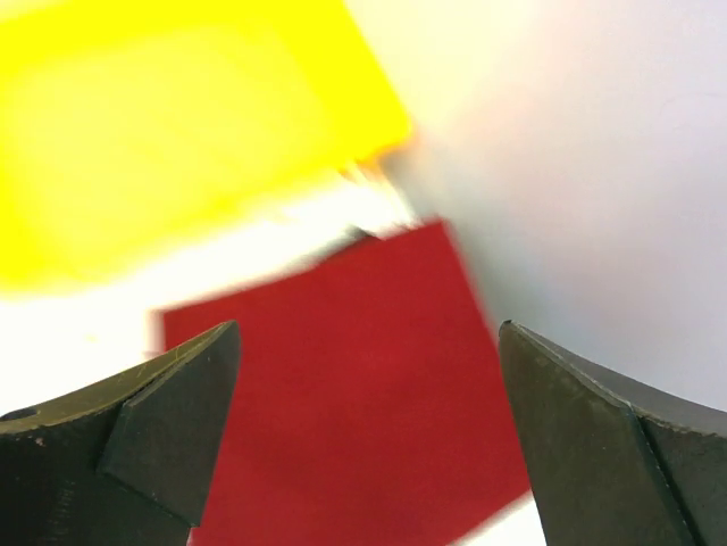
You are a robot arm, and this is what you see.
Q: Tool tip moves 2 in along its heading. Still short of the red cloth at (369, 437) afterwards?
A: No.
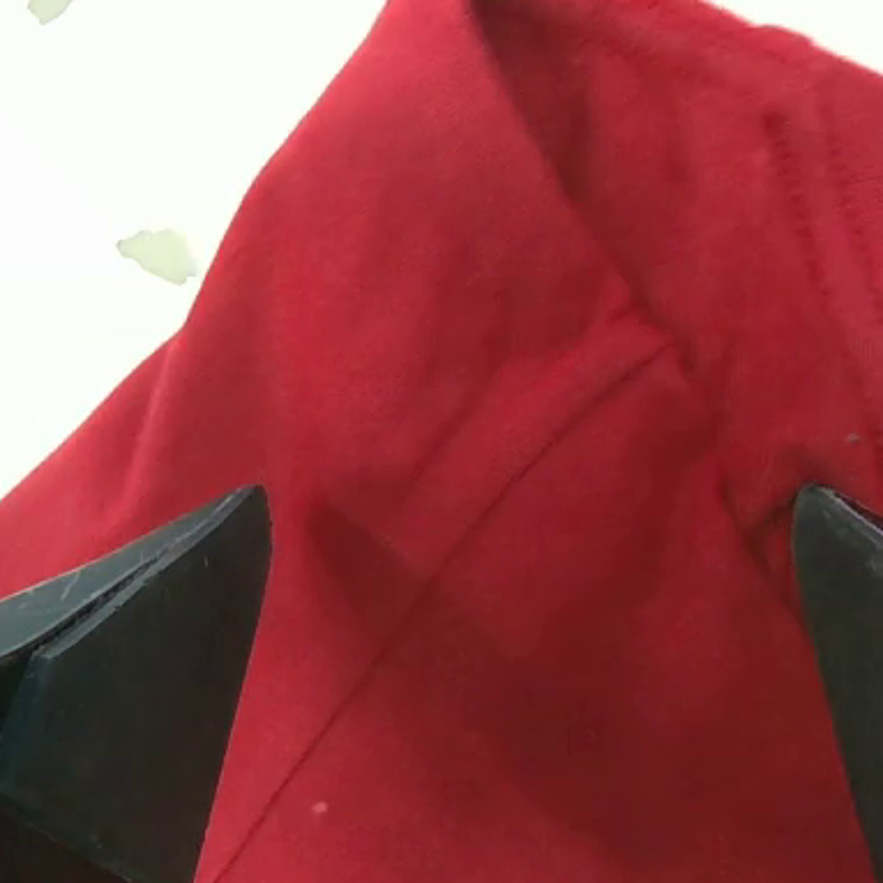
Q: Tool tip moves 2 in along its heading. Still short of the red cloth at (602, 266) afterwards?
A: No.
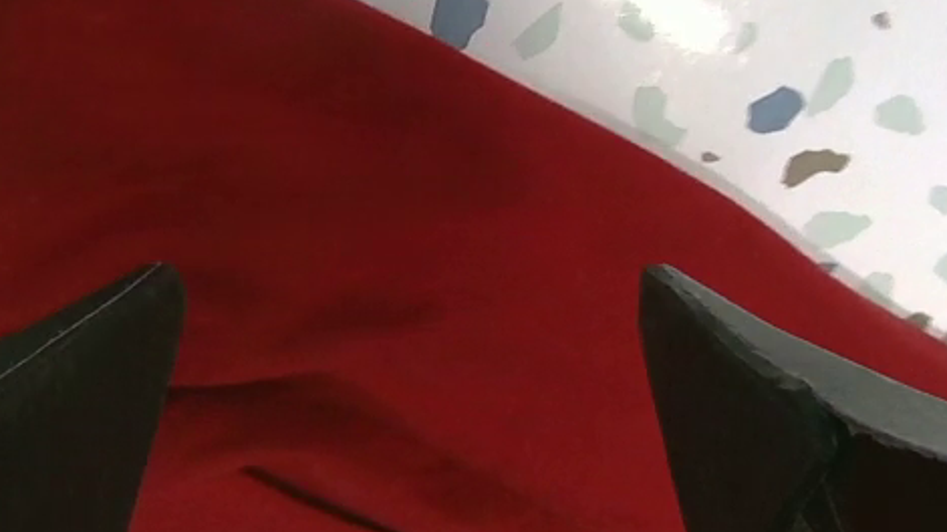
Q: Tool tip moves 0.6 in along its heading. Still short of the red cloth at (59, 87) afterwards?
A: Yes.
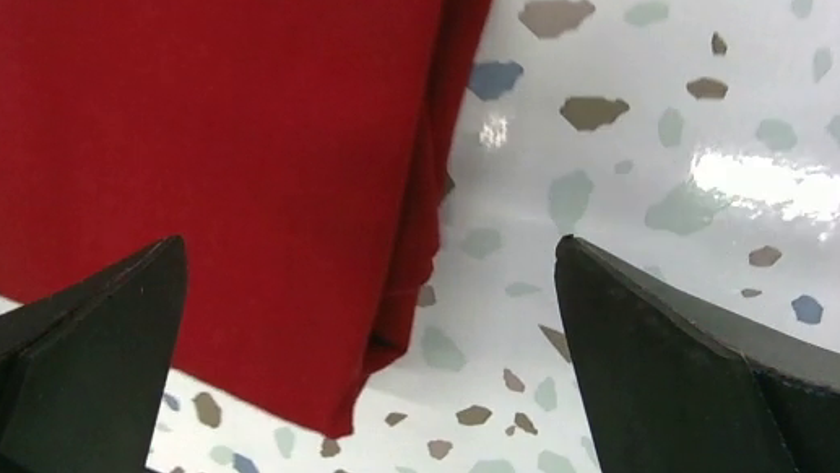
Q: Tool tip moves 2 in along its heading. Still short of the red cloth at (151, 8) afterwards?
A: Yes.
